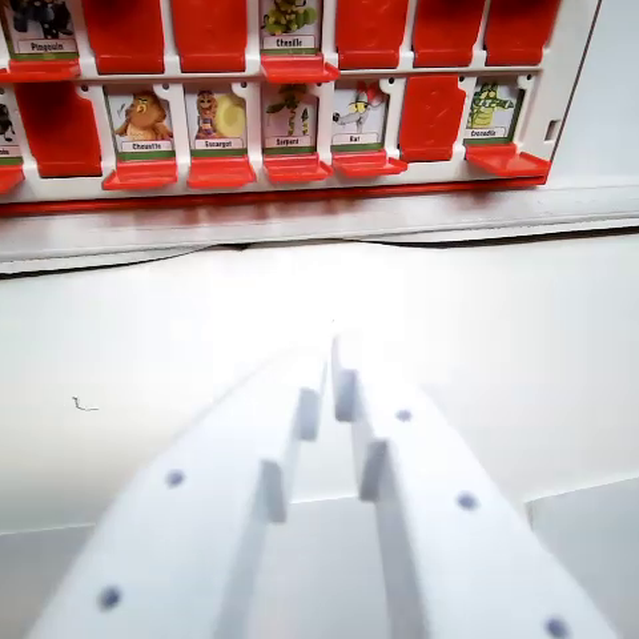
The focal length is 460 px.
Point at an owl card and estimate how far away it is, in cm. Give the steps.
Location: (139, 113)
Opposite edges: (111, 124), (169, 119)
Apparent span = sqrt((169 - 111)^2 + (124 - 119)^2) = 58 px
True span: about 2.5 cm
Distance = focal length * true span / apparent span = 460 * 2.5 / 58 = 19.8 cm
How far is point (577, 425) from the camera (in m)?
0.220
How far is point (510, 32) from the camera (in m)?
0.194
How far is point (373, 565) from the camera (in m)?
0.187
